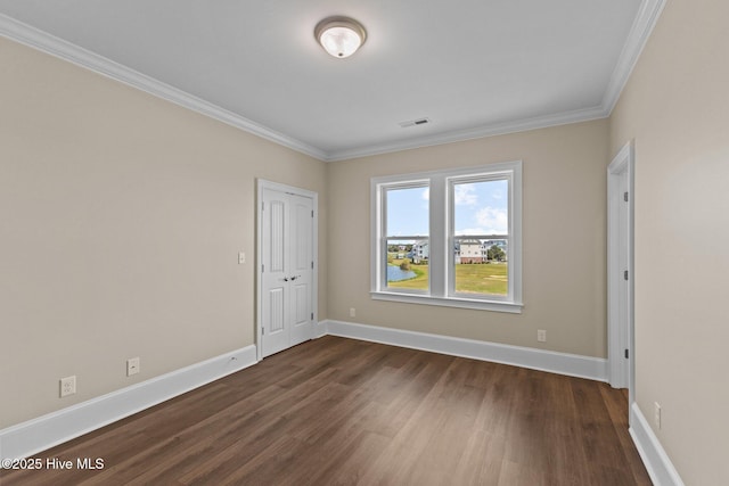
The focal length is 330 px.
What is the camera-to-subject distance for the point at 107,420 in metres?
2.56

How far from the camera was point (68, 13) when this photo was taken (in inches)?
80.7

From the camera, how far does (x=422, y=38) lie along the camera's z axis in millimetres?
2287

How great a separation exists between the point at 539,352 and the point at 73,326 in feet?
14.3

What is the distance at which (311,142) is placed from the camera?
4645mm

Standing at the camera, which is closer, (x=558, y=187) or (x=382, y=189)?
(x=558, y=187)

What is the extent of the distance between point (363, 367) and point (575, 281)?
252cm

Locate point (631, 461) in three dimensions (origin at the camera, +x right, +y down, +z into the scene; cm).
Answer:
(172, 141, 212)

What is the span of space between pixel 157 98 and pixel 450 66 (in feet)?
8.49

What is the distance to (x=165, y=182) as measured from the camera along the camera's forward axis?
3.03 meters

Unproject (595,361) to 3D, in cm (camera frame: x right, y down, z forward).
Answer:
(241, 124, 343)

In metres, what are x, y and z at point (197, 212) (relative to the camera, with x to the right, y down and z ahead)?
(-1.68, -0.31, 3.31)

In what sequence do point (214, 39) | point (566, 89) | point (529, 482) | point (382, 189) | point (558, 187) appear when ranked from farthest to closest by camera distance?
1. point (382, 189)
2. point (558, 187)
3. point (566, 89)
4. point (214, 39)
5. point (529, 482)

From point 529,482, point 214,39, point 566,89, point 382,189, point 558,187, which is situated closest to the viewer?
point 529,482

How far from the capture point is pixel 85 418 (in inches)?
96.3

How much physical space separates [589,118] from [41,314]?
16.7 ft

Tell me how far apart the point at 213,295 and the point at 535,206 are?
3.70m

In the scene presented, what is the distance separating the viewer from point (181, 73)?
2.77 metres

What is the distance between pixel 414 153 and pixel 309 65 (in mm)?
2216

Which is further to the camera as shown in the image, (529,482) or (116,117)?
(116,117)

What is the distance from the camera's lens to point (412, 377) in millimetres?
3502

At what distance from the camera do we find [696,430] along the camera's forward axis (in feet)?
4.88

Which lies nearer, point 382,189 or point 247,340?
point 247,340
